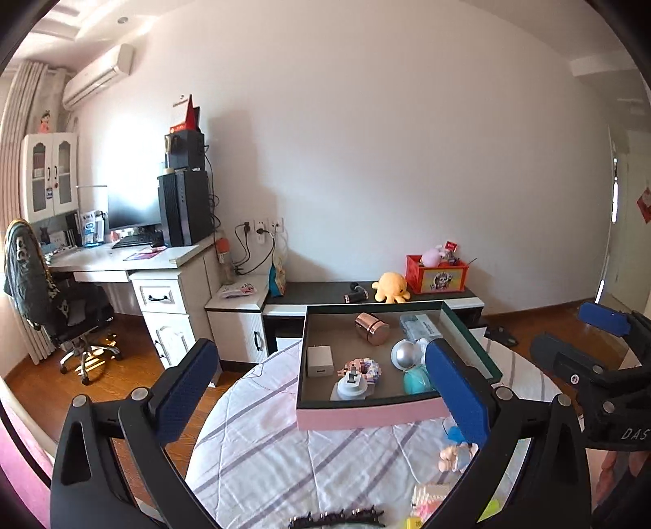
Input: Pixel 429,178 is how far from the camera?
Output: 132.1 cm.
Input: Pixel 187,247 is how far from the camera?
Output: 108.9 cm.
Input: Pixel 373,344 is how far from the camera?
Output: 42.9 cm.
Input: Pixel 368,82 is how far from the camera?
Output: 114.8 cm.
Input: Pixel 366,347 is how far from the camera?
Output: 43.1 cm.
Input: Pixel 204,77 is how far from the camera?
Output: 111.1 cm.
